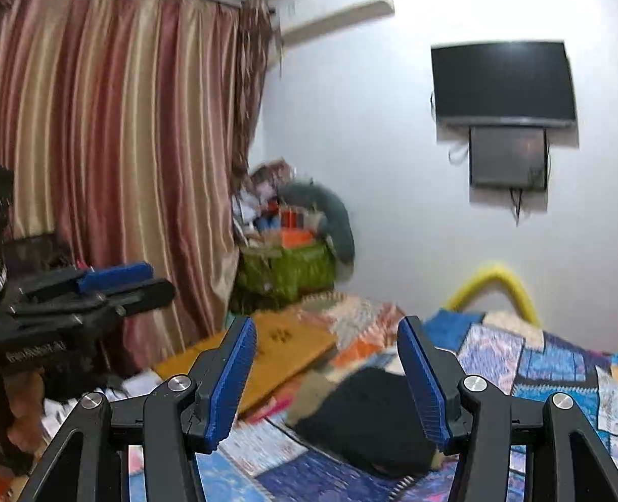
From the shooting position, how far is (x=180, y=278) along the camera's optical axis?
5.623ft

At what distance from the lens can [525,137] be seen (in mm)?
1101

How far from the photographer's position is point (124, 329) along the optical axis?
4.640 ft

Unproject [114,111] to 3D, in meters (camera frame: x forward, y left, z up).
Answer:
(1.322, 1.055, 0.740)

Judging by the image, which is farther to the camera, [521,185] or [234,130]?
[234,130]

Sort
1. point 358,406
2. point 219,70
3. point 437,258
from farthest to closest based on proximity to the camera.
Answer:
point 219,70
point 437,258
point 358,406

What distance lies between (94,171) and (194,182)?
0.620m

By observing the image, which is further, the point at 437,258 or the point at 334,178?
the point at 334,178

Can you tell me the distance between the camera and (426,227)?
160.2 cm

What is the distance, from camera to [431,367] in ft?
0.269

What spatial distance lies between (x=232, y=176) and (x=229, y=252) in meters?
0.536

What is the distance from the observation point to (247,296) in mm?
2033

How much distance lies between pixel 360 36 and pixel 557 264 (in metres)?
1.713

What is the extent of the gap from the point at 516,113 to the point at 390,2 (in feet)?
3.231

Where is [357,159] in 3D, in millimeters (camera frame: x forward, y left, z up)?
(1793, -287, 544)

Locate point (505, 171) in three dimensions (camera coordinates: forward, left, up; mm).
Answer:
(1203, -900, 368)

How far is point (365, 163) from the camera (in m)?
1.767

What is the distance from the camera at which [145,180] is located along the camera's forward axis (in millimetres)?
1508

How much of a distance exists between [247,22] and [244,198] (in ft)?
4.435

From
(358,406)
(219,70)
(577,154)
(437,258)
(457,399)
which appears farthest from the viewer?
(219,70)

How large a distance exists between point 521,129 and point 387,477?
1.432 meters

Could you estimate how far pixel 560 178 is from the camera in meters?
1.082

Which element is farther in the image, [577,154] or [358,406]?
[577,154]
